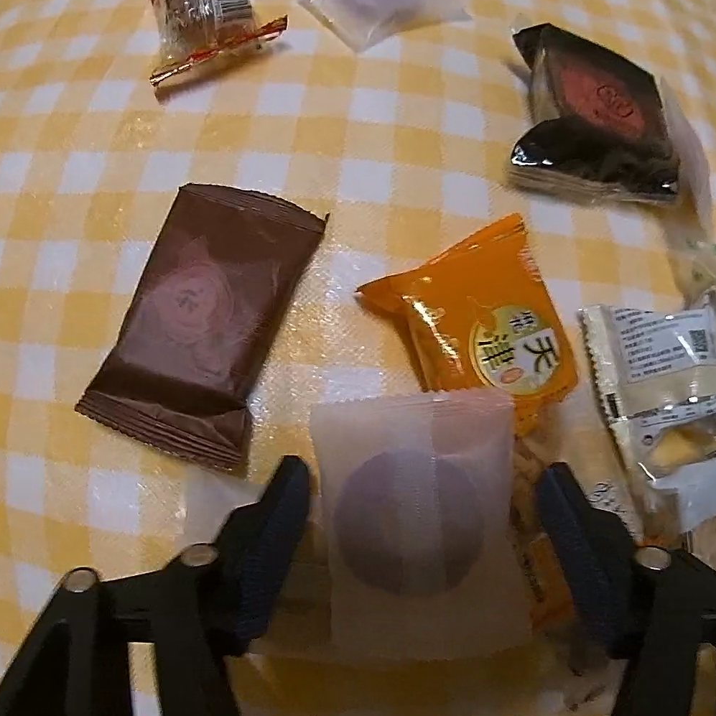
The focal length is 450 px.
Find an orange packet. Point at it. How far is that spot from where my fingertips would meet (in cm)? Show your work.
Where the fingertips would meet: at (419, 462), depth ≈ 13.1 cm
Orange packet: at (480, 319), depth ≈ 12.3 cm
Forward = object depth - fingertip depth = 12.3 - 13.1 = -0.8 cm
Right of the fingertips ≈ 1.7 cm
Down from the fingertips ≈ -4.2 cm
Straight-line distance = sqrt(forward^2 + right^2 + down^2) = sqrt((-0.8)^2 + 1.7^2 + (-4.2)^2) = 4.6 cm
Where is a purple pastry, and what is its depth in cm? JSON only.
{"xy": [415, 499], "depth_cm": 10.1}
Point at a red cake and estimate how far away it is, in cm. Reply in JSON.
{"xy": [602, 126], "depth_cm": 13.5}
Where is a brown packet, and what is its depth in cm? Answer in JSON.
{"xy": [200, 327], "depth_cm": 11.2}
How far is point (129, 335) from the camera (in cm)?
10.6
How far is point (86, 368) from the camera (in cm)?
10.7
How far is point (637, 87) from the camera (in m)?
0.14
